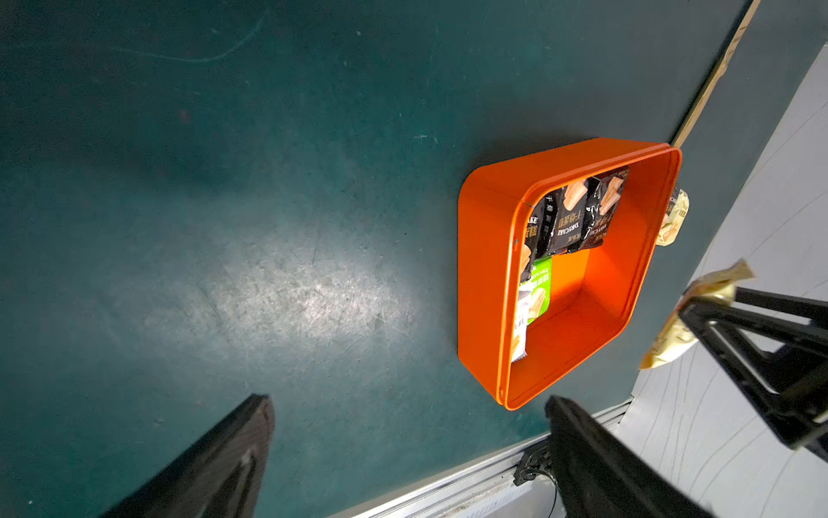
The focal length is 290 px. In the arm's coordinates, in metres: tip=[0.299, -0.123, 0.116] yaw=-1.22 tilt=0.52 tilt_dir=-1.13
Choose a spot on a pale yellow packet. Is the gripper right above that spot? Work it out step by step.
Pale yellow packet: pixel (668, 351)
Where the gripper would land: (326, 276)
Offset right in the picture ≈ 0.200 m
Offset up in the picture ≈ -0.056 m
Picture right, in the arm's axes = (cos(yaw), sin(yaw)) = (cos(-1.22), sin(-1.22)) = (0.344, -0.939)
Picture up, in the arm's axes = (-sin(yaw), cos(yaw)) = (0.939, 0.344)
Move = offset right * picture right + offset up * picture up = 0.200 * (0.344, -0.939) + (-0.056) * (0.939, 0.344) = (0.016, -0.207) m
Target = tip + move = (0.299, -0.123) + (0.016, -0.207) = (0.315, -0.330) m
Length of the move = sqrt(0.016^2 + (-0.207)^2) = 0.208 m
Lined up (within 0.02 m)? 0.208 >= 0.02, so no
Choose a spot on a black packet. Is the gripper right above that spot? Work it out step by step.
Black packet: pixel (596, 222)
Where the gripper would land: (326, 276)
Offset right in the picture ≈ 0.224 m
Offset up in the picture ≈ 0.006 m
Picture right, in the arm's axes = (cos(yaw), sin(yaw)) = (cos(-1.22), sin(-1.22)) = (0.344, -0.939)
Picture up, in the arm's axes = (-sin(yaw), cos(yaw)) = (0.939, 0.344)
Move = offset right * picture right + offset up * picture up = 0.224 * (0.344, -0.939) + 0.006 * (0.939, 0.344) = (0.083, -0.208) m
Target = tip + move = (0.299, -0.123) + (0.083, -0.208) = (0.382, -0.331) m
Length of the move = sqrt(0.083^2 + (-0.208)^2) = 0.224 m
Lined up (within 0.02 m)? 0.224 >= 0.02, so no
